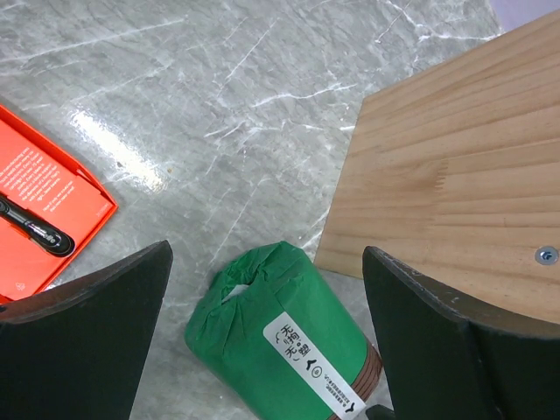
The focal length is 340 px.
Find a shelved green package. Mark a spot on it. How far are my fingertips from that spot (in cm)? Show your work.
Where the fingertips would meet: pixel (265, 253), depth: about 14.9 cm
Shelved green package: pixel (278, 339), depth: about 21.3 cm
Forward = object depth - fingertip depth = 21.3 - 14.9 = 6.4 cm
Right of the fingertips: about 0.6 cm
Down from the fingertips: about 6.1 cm
Distance = sqrt(forward^2 + right^2 + down^2) = sqrt(6.4^2 + 0.6^2 + 6.1^2) = 8.9 cm
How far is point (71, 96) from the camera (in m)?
0.260
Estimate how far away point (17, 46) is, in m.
0.246
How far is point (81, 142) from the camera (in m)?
0.263
